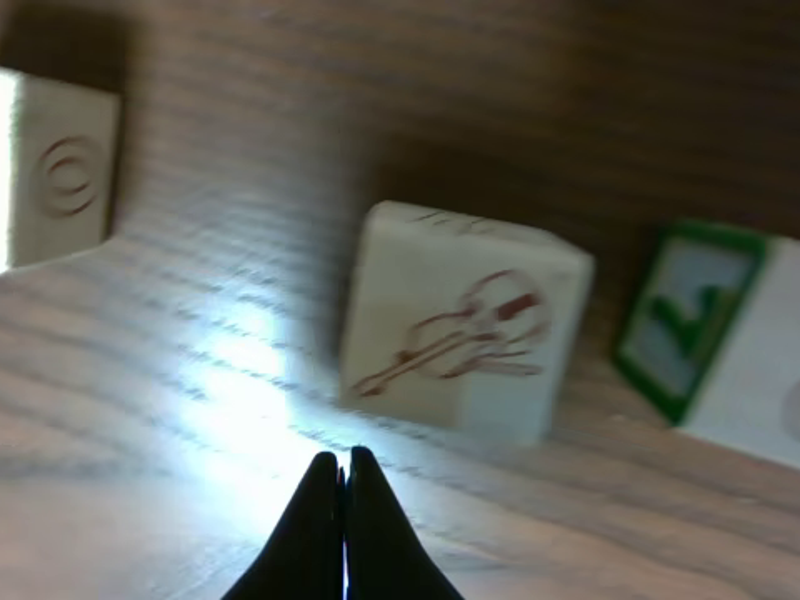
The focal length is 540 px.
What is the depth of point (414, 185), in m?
0.101
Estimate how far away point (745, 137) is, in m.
0.092
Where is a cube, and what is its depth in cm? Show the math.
Pixel: (744, 350)
Edge pixels: (735, 447), (799, 242)
Size in pixels = sqrt((799 - 735)**2 + (447 - 242)**2) = 215 px
Actual size ~ 2.9 cm
Depth = focal length * actual size / size in pixels = 540 * 2.9 / 215 = 7.3 cm
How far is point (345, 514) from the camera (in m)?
0.074
